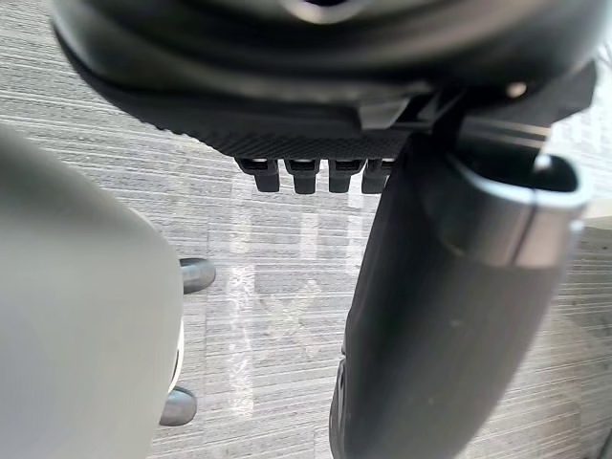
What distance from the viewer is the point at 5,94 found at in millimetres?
495

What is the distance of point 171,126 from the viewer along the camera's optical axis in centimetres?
6.1

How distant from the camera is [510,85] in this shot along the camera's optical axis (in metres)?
0.04

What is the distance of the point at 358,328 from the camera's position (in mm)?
70

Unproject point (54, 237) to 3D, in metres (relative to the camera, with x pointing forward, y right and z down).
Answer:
(0.137, -0.127, -0.003)

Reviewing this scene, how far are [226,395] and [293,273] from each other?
0.951 ft

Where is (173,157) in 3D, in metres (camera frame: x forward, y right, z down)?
(0.590, -0.299, -0.177)

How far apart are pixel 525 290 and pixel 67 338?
17.7 cm

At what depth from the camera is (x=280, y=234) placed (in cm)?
66.3

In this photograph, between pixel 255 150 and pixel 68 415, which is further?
pixel 68 415

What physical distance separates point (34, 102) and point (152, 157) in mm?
212

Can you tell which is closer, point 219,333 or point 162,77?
point 162,77

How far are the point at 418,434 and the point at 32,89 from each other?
2.551ft

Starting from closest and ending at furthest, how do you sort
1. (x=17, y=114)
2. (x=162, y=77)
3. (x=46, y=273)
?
(x=162, y=77) < (x=46, y=273) < (x=17, y=114)

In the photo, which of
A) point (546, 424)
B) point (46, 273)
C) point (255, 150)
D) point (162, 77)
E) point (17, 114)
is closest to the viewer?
point (162, 77)

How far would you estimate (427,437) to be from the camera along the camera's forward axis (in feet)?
0.22

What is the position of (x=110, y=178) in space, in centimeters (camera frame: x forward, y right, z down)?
(54.8, -39.9, -12.4)

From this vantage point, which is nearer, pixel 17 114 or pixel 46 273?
pixel 46 273

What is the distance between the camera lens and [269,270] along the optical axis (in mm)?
649

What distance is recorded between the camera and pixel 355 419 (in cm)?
7.5

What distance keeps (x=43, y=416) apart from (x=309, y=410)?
25.04 inches

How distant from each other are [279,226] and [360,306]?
1.980ft

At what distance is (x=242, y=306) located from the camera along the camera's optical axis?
0.62 m
